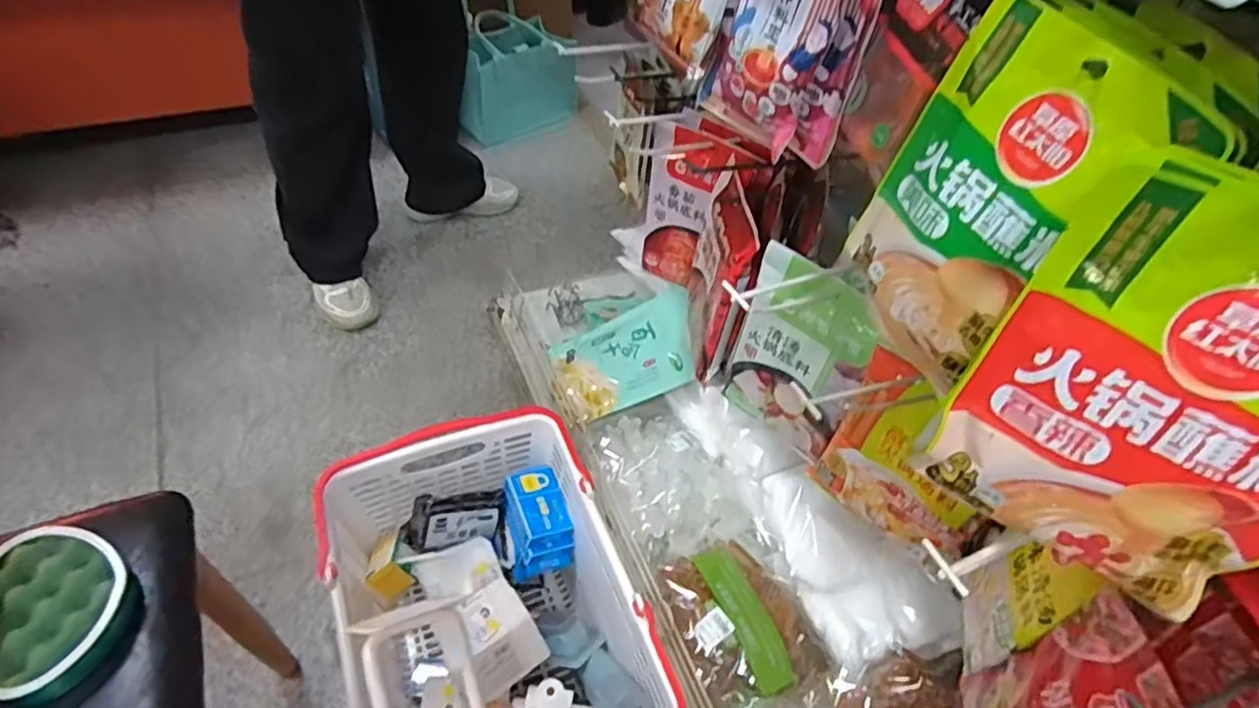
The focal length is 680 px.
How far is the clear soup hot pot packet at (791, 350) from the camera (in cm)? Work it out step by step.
Endpoints: (852, 272), (784, 436)
True span ≈ 18.3 cm
Apparent span = √((852 − 784)² + (436 − 272)²) = 178 px
Distance from the camera = focal length × true span ÷ apparent span = 680 × 18.3 ÷ 178 = 69.9 cm
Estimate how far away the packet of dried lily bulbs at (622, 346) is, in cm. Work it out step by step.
Endpoints: (555, 388), (689, 329)
True span ≈ 20.6 cm
Apparent span = √((689 − 555)² + (388 − 329)²) = 146 px
Distance from the camera = focal length × true span ÷ apparent span = 680 × 20.6 ÷ 146 = 95.9 cm
